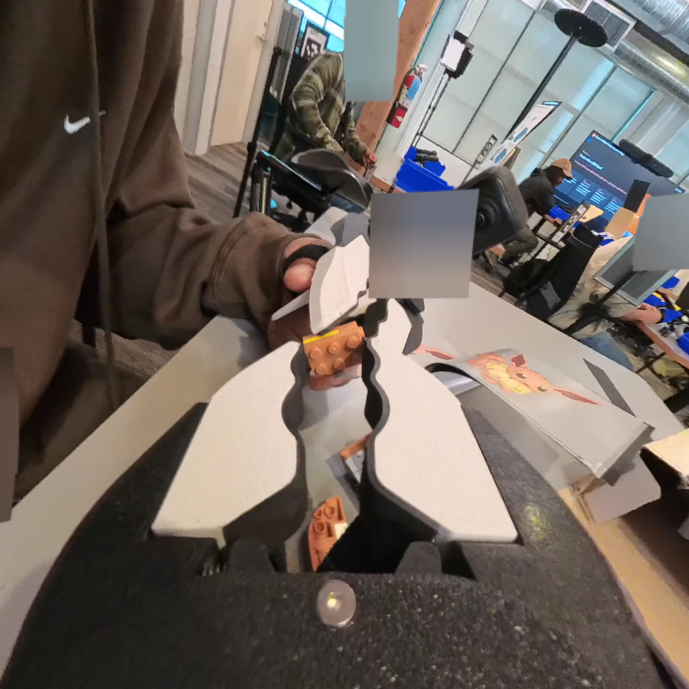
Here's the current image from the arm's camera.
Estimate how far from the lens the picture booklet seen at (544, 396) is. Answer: About 11.6 inches
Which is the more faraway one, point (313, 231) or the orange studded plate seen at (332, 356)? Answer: Point (313, 231)
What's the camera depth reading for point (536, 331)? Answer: About 26.0 inches
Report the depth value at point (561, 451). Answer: About 14.9 inches
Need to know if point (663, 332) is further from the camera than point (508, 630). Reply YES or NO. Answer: YES
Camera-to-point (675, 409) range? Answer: About 81.0 inches
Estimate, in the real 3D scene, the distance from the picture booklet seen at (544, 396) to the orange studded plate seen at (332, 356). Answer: About 9.2 inches
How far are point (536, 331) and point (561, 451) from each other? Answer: About 13.3 inches
